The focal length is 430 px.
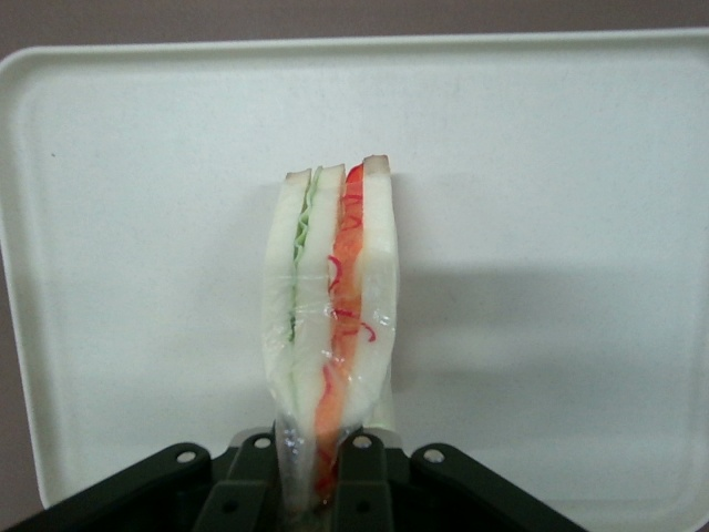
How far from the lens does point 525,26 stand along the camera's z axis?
0.677 feet

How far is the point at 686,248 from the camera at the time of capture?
22.2 centimetres

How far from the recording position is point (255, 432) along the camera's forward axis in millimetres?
125

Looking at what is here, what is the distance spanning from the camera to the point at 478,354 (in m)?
0.233

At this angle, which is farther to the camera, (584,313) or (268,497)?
(584,313)

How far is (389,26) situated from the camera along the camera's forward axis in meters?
0.208

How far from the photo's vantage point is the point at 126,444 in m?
0.246

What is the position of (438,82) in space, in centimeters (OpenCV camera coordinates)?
(4.0, -9.3, 21.1)

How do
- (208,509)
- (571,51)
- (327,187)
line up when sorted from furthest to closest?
(571,51) > (327,187) > (208,509)

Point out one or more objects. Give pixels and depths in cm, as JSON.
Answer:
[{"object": "cream tray", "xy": [554, 222], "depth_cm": 22.1}, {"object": "sandwich", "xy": [330, 321], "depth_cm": 13.5}]

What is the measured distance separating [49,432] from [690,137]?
0.379 meters

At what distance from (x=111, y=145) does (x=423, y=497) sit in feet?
0.716

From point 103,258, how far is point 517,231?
0.219 meters

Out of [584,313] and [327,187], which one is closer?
[327,187]

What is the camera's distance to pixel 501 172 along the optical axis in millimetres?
218

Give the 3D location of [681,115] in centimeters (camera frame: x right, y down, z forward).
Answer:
(16.0, -7.7, 21.2)

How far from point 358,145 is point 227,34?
8.4cm

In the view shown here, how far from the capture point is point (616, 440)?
0.239 m
